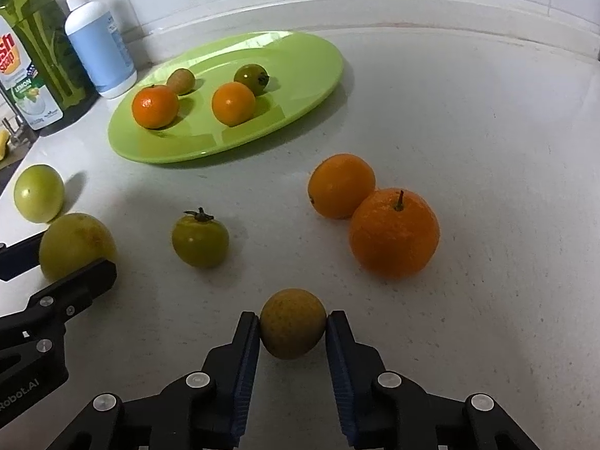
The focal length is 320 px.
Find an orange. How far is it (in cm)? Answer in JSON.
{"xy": [394, 228], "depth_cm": 12.3}
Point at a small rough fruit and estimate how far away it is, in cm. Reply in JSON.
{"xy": [292, 318], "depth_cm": 11.2}
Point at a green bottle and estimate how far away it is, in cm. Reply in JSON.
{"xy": [67, 97], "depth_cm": 30.0}
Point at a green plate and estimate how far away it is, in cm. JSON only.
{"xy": [303, 64], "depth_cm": 25.7}
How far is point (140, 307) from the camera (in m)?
0.16
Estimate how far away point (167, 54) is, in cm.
36.2
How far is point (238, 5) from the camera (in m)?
0.32
